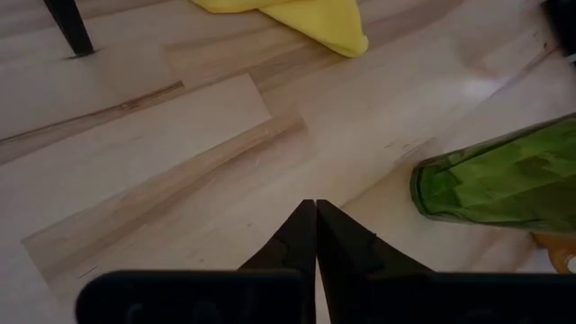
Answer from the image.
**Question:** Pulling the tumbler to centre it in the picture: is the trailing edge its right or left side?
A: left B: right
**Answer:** B: right

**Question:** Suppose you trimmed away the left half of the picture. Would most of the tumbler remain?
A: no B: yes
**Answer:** B: yes

